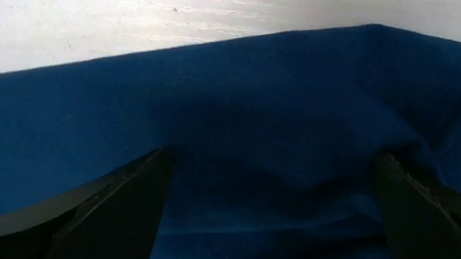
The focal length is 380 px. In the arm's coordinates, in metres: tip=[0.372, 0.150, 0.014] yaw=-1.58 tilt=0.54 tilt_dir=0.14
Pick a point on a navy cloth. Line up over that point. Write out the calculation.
Navy cloth: at (271, 257)
Going straight down, the gripper lands at: (272, 160)
Offset right in the image: about 0.000 m
Offset up in the image: about -0.042 m
Image right, in the arm's axes = (cos(yaw), sin(yaw)) = (cos(-1.58), sin(-1.58)) = (-0.009, -1.000)
Image up, in the arm's axes = (-sin(yaw), cos(yaw)) = (1.000, -0.009)
Move = offset right * image right + offset up * image up = 0.000 * (-0.009, -1.000) + (-0.042) * (1.000, -0.009) = (-0.042, 0.000) m
Goal = tip + move = (0.372, 0.150) + (-0.042, 0.000) = (0.330, 0.150) m
Distance to move = sqrt((-0.042)^2 + 0.000^2) = 0.042 m
Lined up already (within 0.02 m)? 0.042 >= 0.02, so no
